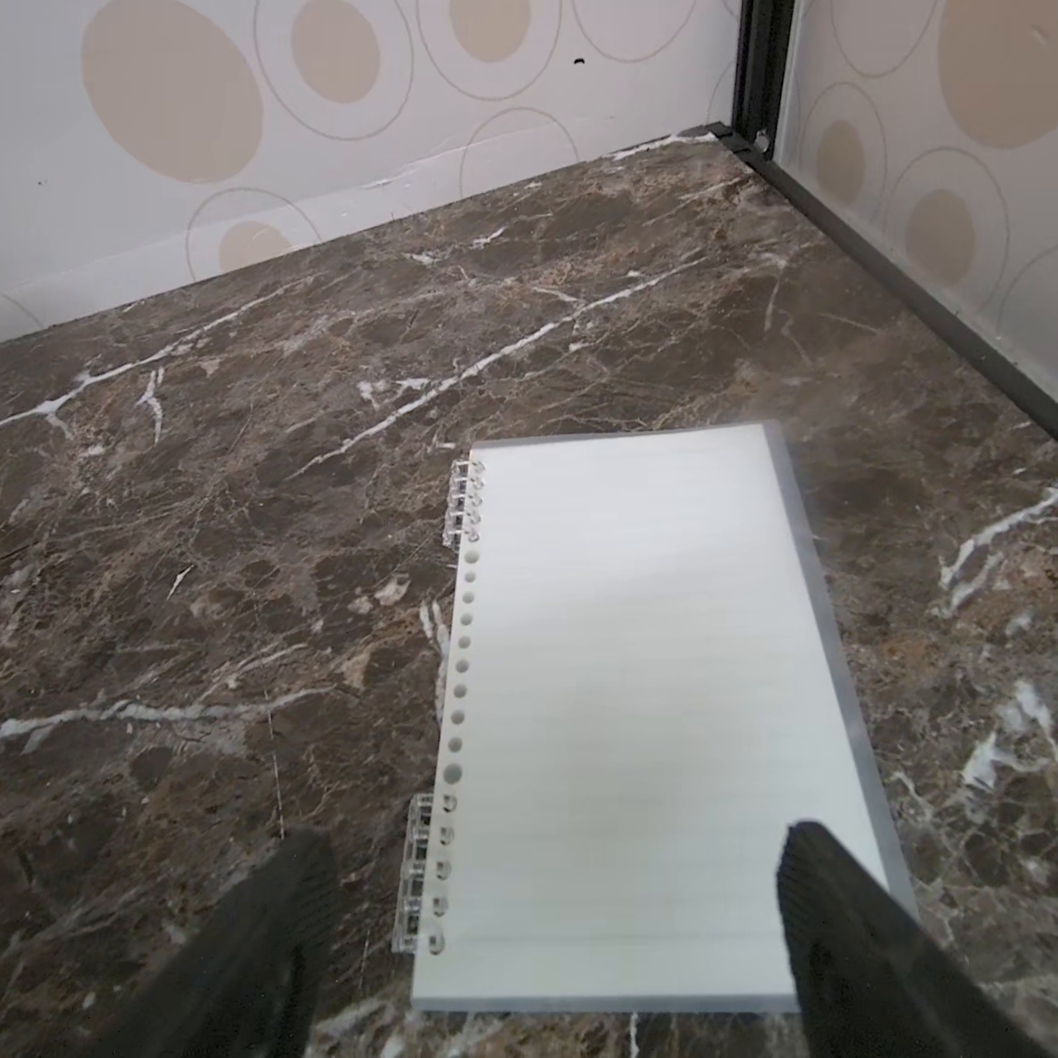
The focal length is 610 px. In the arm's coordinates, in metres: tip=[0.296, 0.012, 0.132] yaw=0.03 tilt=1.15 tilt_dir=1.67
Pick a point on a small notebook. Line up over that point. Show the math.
Small notebook: pixel (648, 726)
Going straight down, the gripper lands at: (618, 947)
Offset right in the image ~ 0.015 m
Offset up in the image ~ 0.063 m
Image right, in the arm's axes = (cos(yaw), sin(yaw)) = (cos(0.03), sin(0.03)) = (1.000, 0.030)
Image up, in the arm's axes = (-sin(yaw), cos(yaw)) = (-0.030, 1.000)
Move = offset right * image right + offset up * image up = 0.015 * (1.000, 0.030) + 0.063 * (-0.030, 1.000) = (0.013, 0.063) m
New position = tip + move = (0.296, 0.012) + (0.013, 0.063) = (0.309, 0.075) m
Length of the move = sqrt(0.013**2 + 0.063**2) = 0.064 m
Lined up to begin with (within 0.02 m)? 0.064 >= 0.02, so no
